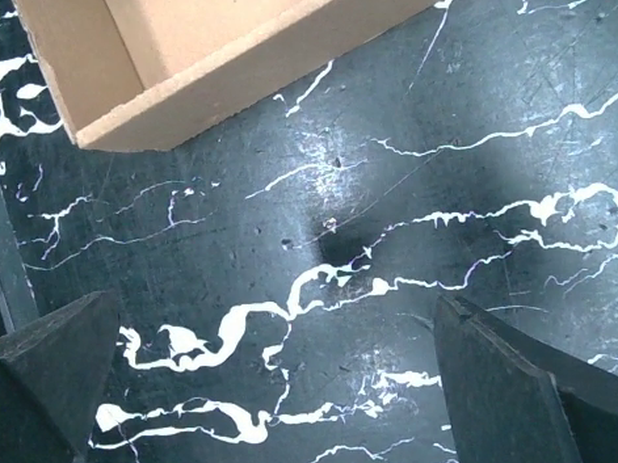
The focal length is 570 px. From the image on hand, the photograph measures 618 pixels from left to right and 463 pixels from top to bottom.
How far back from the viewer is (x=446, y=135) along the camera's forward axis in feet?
0.714

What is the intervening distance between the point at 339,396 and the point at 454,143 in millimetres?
116

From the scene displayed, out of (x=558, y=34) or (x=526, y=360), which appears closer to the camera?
(x=526, y=360)

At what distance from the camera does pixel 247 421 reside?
0.260 metres

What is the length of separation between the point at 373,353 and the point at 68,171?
166 mm

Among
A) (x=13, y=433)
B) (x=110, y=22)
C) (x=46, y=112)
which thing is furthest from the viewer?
(x=46, y=112)

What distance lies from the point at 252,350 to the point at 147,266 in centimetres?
6.3

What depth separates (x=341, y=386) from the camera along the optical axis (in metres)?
0.244

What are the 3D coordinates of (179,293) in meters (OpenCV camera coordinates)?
(-0.060, 0.028, 0.261)

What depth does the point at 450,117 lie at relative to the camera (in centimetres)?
21.6

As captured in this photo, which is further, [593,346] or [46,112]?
[46,112]

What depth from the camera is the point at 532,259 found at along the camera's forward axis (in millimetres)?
214

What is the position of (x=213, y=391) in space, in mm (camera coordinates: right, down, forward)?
(-45, 74, 263)

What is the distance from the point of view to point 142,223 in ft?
0.861

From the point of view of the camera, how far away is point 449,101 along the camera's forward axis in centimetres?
21.6

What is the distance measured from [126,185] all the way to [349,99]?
111 millimetres

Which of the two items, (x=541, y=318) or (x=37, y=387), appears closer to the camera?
(x=37, y=387)

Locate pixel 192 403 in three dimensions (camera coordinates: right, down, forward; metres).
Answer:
(-0.055, 0.081, 0.267)

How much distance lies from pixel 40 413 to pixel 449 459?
7.09 inches

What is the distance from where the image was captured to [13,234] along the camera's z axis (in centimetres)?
28.7

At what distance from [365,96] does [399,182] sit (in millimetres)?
37

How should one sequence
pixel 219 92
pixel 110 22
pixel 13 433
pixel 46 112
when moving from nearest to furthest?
pixel 13 433, pixel 219 92, pixel 110 22, pixel 46 112

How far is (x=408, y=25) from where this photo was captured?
21.6 centimetres
